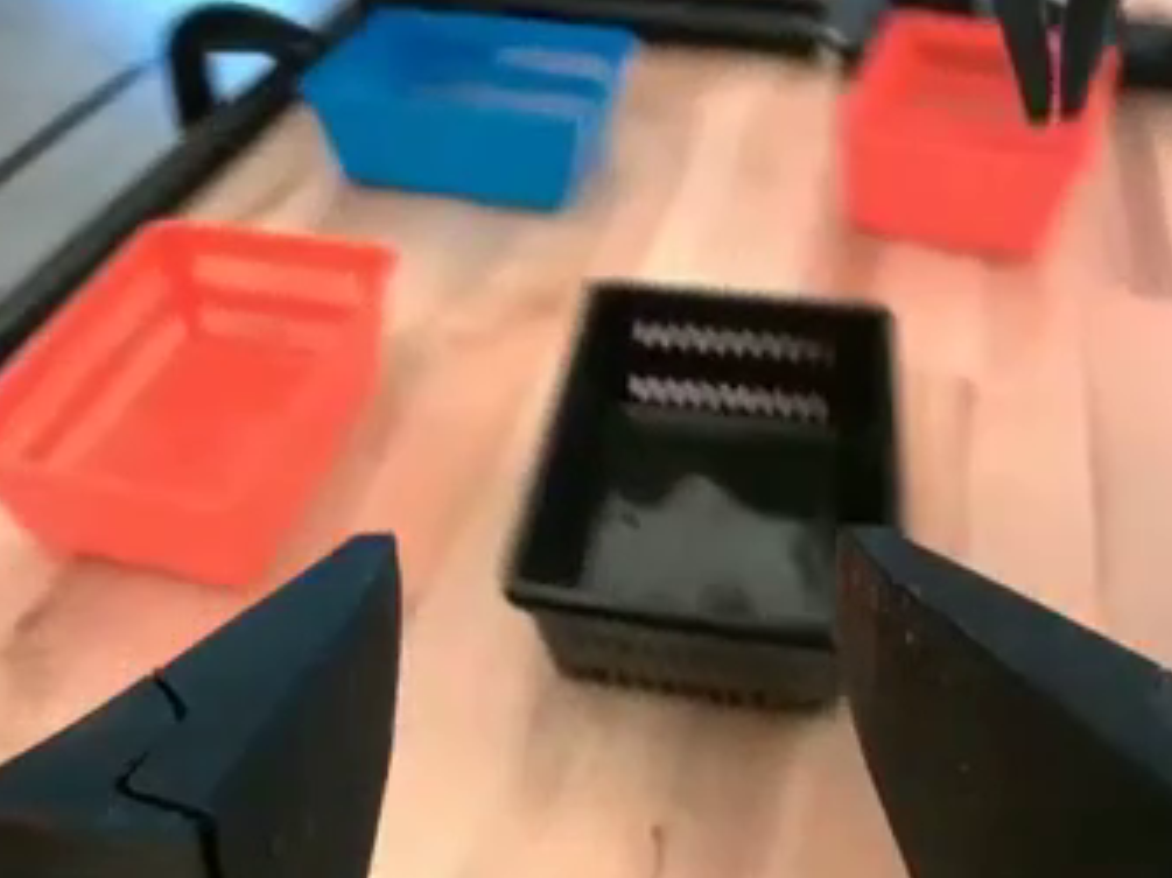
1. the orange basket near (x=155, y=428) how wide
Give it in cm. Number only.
12.1
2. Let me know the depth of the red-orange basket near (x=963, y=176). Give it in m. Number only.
0.514
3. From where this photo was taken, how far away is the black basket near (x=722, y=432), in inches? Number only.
17.4
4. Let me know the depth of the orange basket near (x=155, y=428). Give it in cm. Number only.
45.8
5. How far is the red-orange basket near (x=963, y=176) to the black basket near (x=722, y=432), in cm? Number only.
18.3
